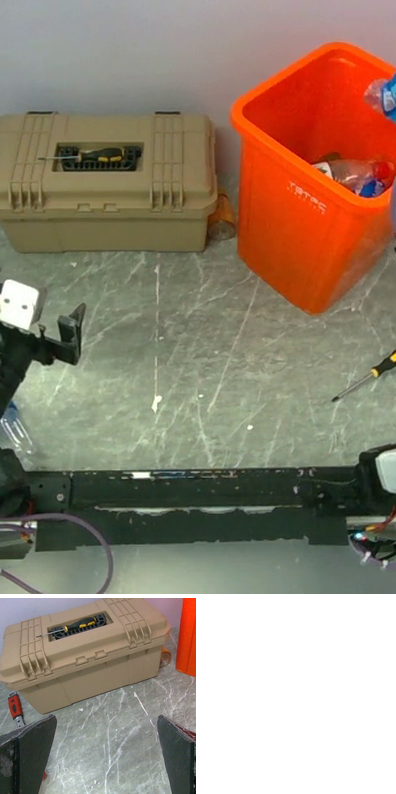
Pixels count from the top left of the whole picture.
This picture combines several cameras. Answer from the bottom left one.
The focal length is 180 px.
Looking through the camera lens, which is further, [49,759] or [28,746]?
[49,759]

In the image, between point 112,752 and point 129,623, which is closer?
point 129,623

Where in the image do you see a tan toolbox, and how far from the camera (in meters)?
(80, 655), 0.431 meters

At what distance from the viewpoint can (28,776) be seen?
0.340 feet

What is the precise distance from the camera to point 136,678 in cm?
56.7

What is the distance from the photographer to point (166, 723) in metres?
0.120

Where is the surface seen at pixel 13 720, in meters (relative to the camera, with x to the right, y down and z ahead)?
(-0.272, 0.079, 0.593)

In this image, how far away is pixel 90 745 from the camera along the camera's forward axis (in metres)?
0.481

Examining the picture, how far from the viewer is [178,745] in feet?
0.314

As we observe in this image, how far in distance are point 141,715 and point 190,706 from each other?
144 millimetres

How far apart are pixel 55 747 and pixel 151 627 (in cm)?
40.9

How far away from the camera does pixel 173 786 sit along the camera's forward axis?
10.6 centimetres

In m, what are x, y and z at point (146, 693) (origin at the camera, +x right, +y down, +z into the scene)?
(0.156, -0.007, 0.552)

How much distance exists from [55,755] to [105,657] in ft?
0.961

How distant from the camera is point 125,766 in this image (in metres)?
0.426

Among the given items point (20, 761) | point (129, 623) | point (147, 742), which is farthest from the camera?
point (147, 742)

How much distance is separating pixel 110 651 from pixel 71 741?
10.59 inches

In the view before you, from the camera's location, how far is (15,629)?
1.691 ft
